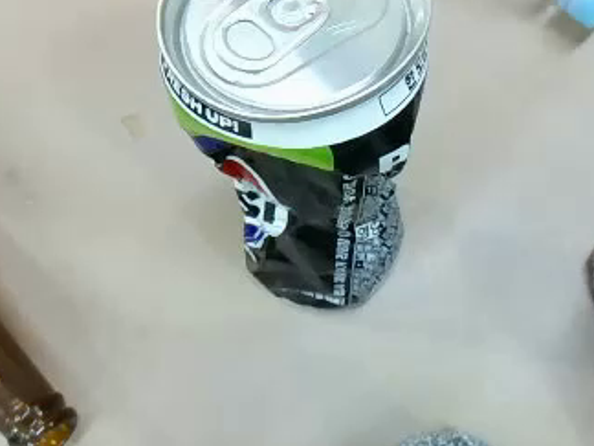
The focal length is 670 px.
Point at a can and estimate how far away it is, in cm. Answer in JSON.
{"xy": [292, 21], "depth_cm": 11.7}
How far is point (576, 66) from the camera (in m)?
0.237
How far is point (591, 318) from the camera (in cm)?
22.8
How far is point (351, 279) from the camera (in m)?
0.213
